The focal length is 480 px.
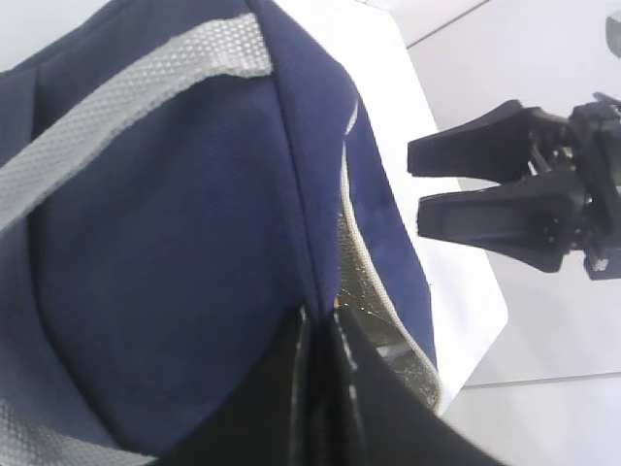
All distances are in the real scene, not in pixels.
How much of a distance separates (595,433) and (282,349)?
3.352 ft

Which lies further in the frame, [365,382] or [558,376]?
[558,376]

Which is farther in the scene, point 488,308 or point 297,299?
point 488,308

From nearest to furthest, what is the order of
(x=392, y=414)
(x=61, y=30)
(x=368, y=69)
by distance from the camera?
1. (x=392, y=414)
2. (x=61, y=30)
3. (x=368, y=69)

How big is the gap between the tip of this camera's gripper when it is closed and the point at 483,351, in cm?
69.3

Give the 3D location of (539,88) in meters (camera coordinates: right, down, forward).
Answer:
(0.372, -0.208, 0.781)

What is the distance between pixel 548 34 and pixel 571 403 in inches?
26.14

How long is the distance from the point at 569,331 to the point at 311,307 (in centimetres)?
92.2

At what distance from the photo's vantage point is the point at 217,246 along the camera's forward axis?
11.2 cm

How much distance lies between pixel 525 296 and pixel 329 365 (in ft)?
2.980

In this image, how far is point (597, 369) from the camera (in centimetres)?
86.3

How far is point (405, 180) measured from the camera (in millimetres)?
719

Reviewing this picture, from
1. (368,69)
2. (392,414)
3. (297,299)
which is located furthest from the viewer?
(368,69)

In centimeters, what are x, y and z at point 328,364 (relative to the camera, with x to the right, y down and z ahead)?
(0.4, 3.0, 9.8)

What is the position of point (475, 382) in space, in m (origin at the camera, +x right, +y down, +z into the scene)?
(0.350, 0.349, 1.018)

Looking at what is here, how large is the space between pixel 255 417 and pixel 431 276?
0.643 metres

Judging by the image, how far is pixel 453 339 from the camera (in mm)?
677

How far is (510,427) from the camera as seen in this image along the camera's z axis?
991 millimetres

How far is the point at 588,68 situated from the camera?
2.416ft

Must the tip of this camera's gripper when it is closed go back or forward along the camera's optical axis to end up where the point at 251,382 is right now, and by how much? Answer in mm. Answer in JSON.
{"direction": "back", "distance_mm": 37}

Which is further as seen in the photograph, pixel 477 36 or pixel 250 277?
pixel 477 36

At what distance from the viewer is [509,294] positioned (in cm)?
92.0

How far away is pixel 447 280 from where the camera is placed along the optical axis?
2.367 ft

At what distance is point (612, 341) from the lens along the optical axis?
32.78 inches

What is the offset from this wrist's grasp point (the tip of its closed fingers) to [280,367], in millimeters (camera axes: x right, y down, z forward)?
(-8, -5, -34)

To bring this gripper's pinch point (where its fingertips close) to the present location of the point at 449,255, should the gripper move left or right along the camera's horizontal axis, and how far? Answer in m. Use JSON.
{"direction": "right", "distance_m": 0.217}

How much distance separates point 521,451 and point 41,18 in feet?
3.554
